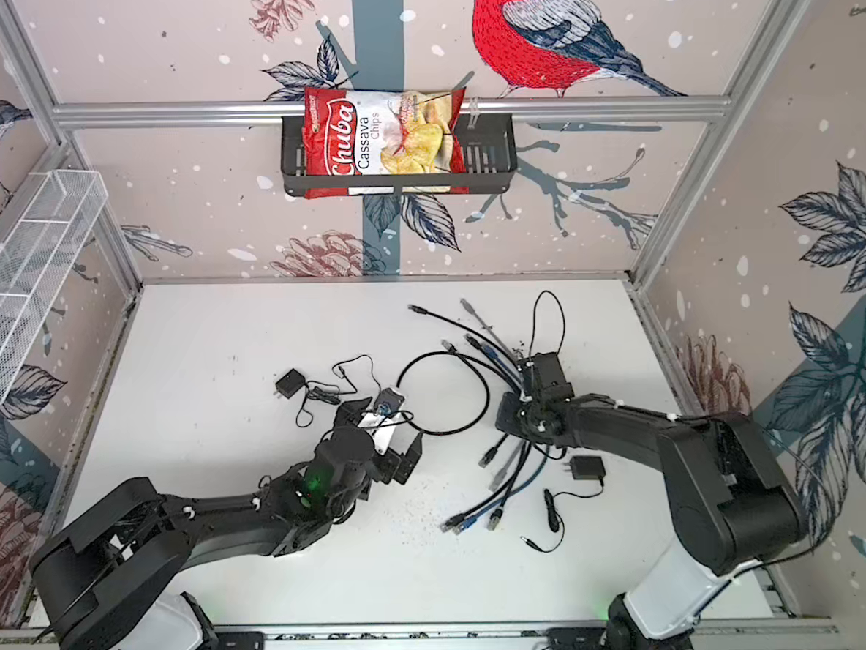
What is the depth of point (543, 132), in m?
1.04
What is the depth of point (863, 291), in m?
0.71
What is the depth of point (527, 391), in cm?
81.7
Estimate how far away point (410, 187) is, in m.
0.93
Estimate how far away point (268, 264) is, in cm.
126.6
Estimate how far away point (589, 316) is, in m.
1.19
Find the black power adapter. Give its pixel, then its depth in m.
(290, 383), 1.042 m
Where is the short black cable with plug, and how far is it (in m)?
(554, 520), 0.865 m
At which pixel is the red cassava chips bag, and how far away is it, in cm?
(347, 131), 90.9 cm
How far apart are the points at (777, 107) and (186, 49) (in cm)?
102.8
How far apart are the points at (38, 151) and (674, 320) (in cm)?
132.2
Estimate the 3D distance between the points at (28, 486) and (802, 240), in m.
1.30
